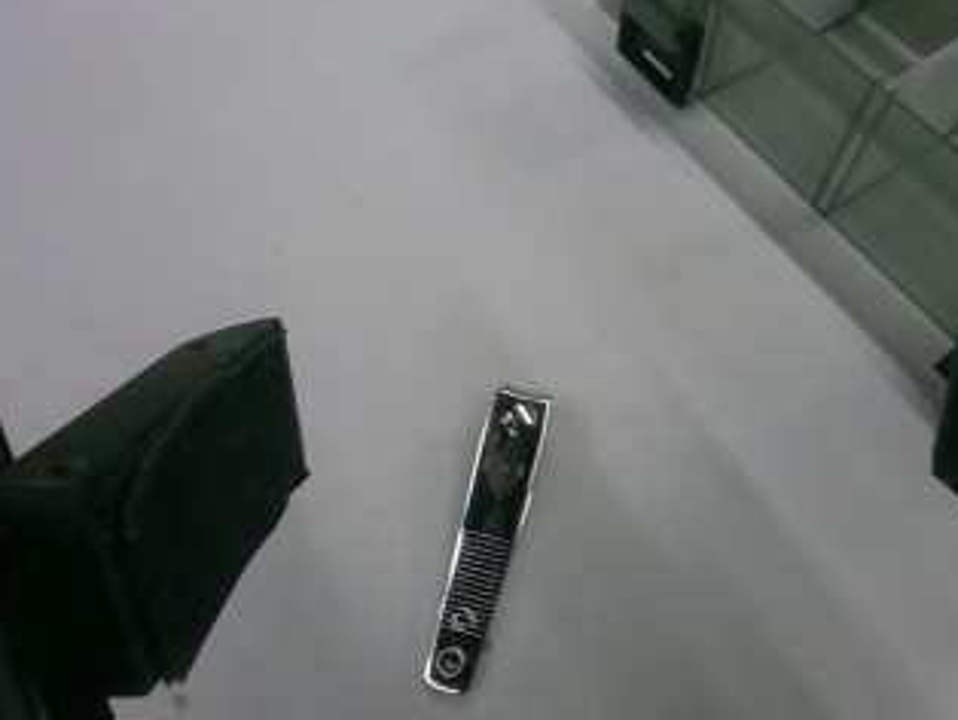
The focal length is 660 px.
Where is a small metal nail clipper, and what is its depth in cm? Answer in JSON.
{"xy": [486, 538], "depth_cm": 12.7}
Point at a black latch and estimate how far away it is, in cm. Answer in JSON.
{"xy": [657, 59], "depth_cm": 17.0}
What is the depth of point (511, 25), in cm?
19.3
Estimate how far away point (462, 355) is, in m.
0.150
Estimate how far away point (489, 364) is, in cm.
14.9
